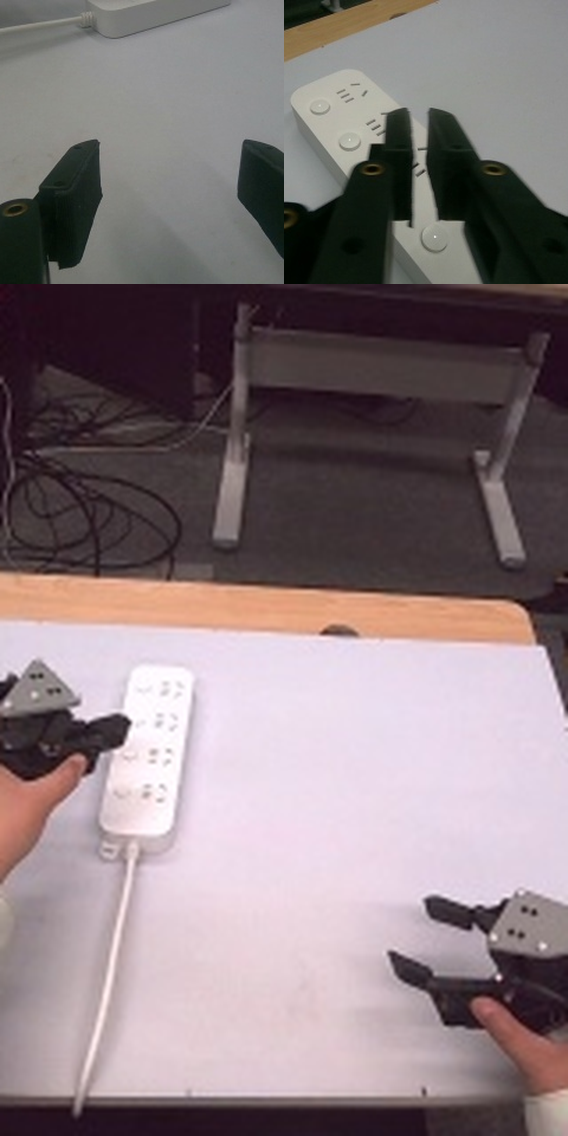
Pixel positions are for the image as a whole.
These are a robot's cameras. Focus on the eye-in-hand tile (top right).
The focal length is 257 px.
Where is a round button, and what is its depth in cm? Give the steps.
Pixel: (433, 237)
Opposite edges: (424, 228), (444, 248)
Size in the image = √((444 - 424)² + (248 - 228)²) = 28 px
Physical size ≈ 1.4 cm
Depth = focal length × physical size / size in the image = 257 × 1.4 / 28 = 12.8 cm
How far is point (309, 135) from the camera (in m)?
0.194
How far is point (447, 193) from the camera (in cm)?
8.4
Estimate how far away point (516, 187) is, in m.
0.068
